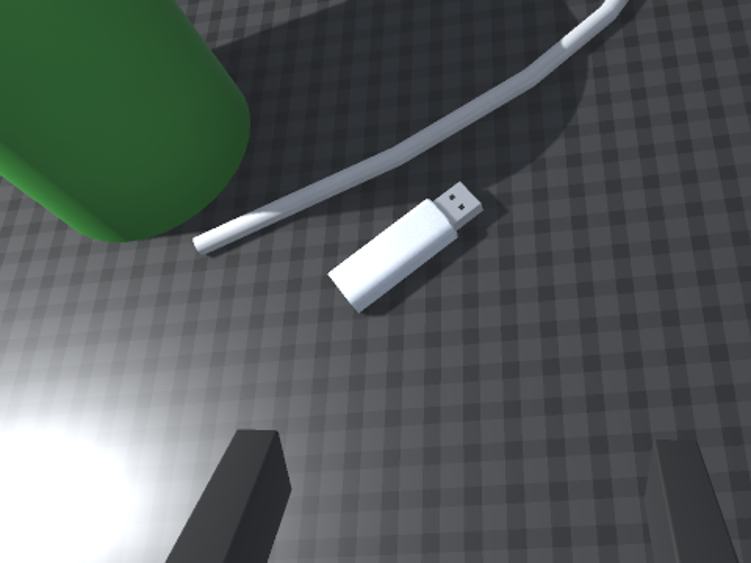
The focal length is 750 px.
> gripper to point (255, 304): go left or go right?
left
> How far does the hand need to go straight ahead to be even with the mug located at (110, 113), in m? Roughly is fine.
0.11 meters
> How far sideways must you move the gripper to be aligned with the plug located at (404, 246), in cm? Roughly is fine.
left 3 centimeters
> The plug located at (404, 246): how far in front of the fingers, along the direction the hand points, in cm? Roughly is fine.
11 centimeters
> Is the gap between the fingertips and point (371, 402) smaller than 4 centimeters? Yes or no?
no
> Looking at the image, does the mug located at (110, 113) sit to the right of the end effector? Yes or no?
no
